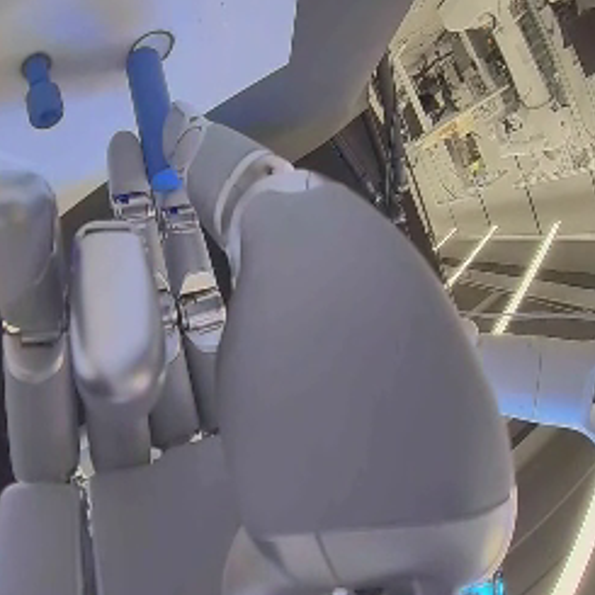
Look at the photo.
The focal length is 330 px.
distance from camera to the spot at <8, 25> (m):
0.061
depth to the long blue pin @ <146, 115> (m):
0.113
the spot at <392, 183> depth (from camera) (m):
0.660
farther item, the spot at <299, 64> vs the spot at <499, 23>:
spot at <499, 23>
dist the spot at <299, 64> to the long blue pin @ <146, 115> (m):
0.172
camera proximity the spot at <251, 78> vs the spot at <30, 139>:
spot at <30, 139>
distance from the spot at <30, 139> to the spot at <8, 25> (m):
0.064
